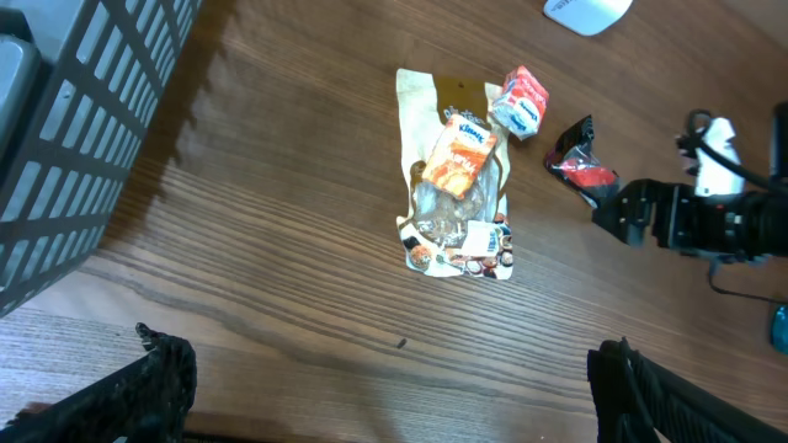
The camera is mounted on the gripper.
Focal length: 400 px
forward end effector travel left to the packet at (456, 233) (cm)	31
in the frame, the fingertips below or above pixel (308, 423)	above
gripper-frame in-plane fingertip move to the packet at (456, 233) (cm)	7 right, 13 down
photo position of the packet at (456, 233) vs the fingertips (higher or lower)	higher
